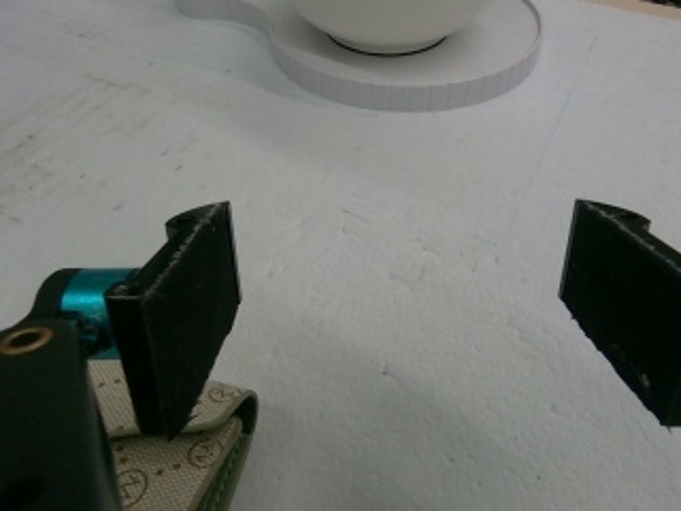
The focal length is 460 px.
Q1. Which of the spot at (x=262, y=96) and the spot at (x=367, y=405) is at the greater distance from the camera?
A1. I think the spot at (x=262, y=96).

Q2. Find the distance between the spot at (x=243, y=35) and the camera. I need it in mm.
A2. It's about 297 millimeters away.

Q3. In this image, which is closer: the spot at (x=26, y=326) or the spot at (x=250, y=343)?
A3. The spot at (x=26, y=326), by the look of it.

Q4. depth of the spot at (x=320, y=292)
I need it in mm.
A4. I'd estimate 169 millimeters.

